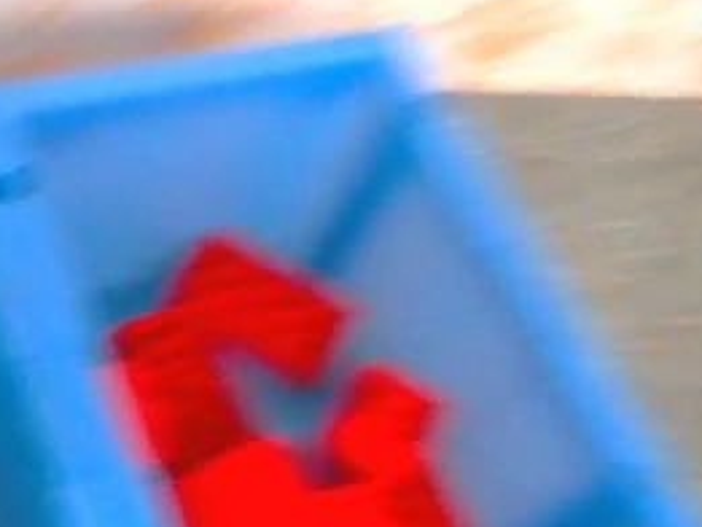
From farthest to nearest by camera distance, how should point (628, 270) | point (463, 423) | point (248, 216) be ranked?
1. point (628, 270)
2. point (248, 216)
3. point (463, 423)

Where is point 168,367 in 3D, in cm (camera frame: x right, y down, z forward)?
(-6.5, 3.7, 36.8)

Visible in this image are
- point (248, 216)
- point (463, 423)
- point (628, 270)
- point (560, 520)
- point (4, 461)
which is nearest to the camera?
point (4, 461)

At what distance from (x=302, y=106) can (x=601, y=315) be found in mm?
192

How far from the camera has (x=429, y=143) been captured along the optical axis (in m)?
0.354

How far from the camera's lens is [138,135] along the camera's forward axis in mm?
336

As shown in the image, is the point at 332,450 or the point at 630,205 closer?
the point at 332,450

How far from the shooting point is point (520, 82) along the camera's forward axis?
55.8 centimetres

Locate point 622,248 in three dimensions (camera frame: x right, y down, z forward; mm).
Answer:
(124, -6, 516)

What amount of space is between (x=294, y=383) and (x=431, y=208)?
9.1cm

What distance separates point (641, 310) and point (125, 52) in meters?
0.259

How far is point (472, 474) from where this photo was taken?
353mm

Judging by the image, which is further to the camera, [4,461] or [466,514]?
[466,514]

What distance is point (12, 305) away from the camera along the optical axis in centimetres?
26.5

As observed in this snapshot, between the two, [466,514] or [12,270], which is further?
[466,514]

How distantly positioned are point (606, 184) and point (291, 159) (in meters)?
0.209

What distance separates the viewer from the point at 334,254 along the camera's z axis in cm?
41.3

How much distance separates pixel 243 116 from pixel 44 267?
4.16 inches

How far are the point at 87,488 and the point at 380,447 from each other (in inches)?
5.42

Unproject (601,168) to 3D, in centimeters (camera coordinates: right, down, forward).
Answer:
(12.0, -4.6, 54.2)

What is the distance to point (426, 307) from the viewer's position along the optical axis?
0.365 metres

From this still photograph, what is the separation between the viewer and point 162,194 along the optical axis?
368mm

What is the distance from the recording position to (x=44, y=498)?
25.1 cm
